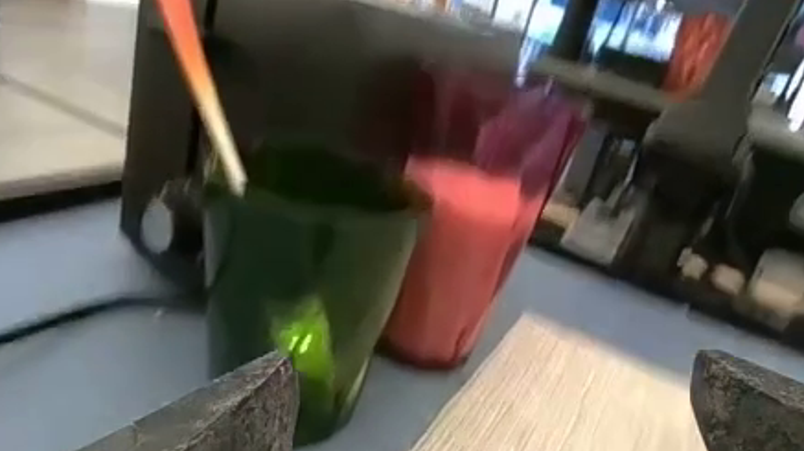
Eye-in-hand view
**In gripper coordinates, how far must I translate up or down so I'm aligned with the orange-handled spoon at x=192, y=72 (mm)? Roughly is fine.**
53 up

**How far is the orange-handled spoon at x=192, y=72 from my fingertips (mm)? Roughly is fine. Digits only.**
179

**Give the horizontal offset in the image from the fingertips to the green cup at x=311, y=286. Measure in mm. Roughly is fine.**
57 to the left

